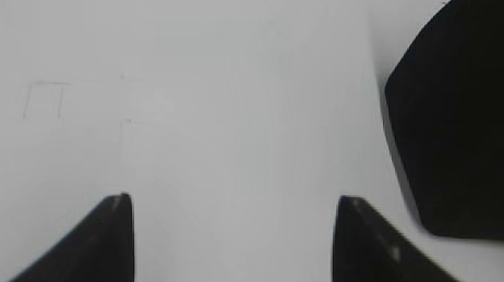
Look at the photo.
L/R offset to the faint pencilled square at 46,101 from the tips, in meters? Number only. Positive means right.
-0.116
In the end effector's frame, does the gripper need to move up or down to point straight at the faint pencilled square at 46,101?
down
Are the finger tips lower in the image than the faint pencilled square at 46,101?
yes
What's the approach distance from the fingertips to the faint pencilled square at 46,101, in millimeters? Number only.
210
